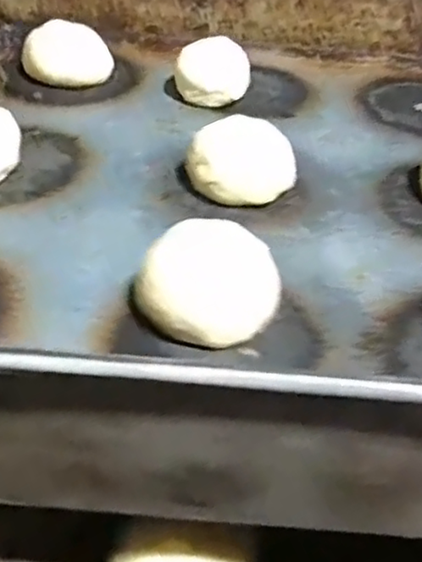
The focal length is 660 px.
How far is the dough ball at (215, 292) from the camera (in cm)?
26.2
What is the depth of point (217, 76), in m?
0.410
